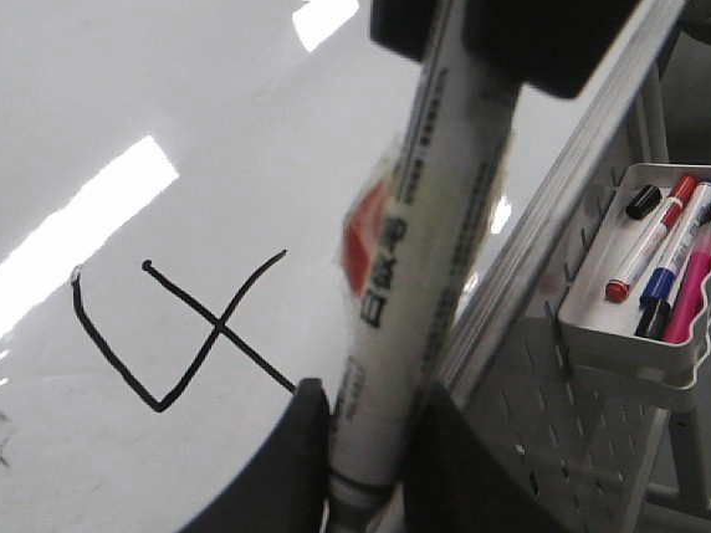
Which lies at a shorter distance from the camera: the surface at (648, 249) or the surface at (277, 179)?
The surface at (277, 179).
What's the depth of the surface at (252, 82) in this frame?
280 millimetres.
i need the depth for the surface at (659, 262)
458 millimetres.
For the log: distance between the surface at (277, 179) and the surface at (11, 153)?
98 millimetres.
